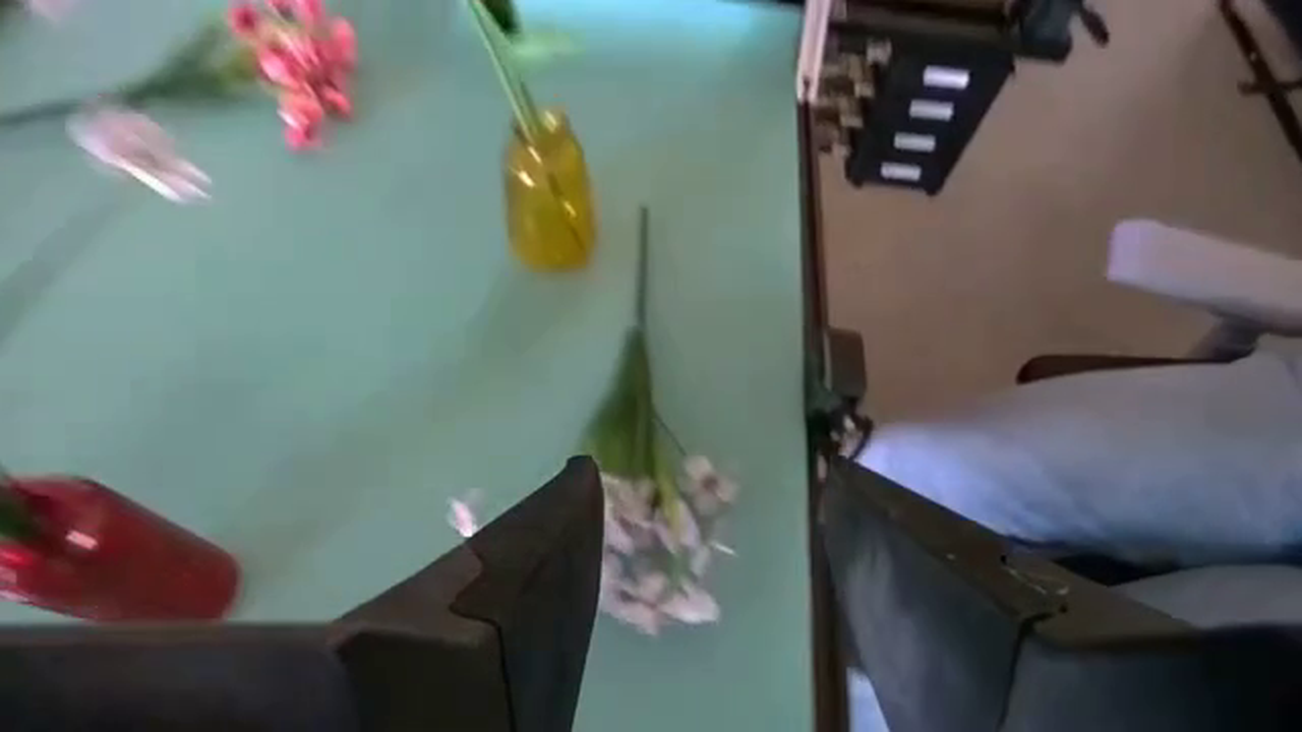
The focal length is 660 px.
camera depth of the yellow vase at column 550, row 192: 43.0 cm
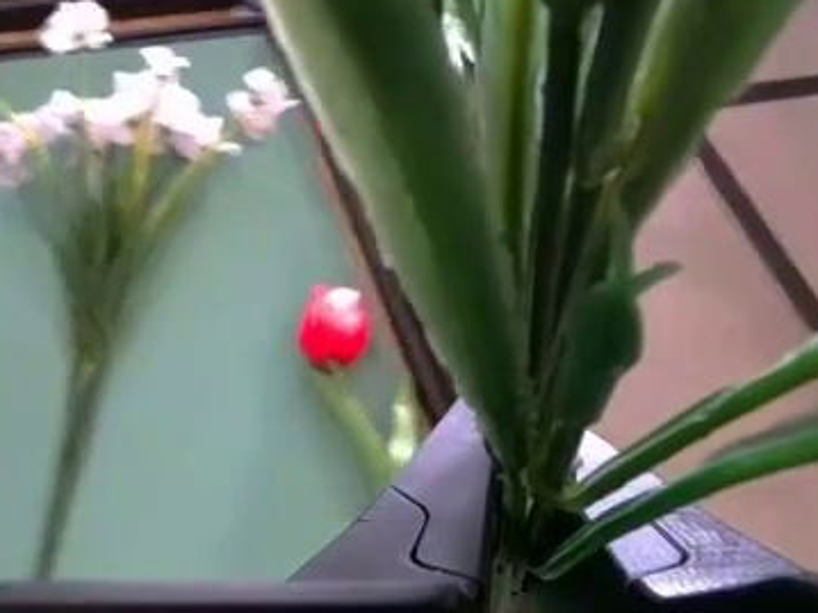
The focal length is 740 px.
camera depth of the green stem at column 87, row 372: 38.1 cm
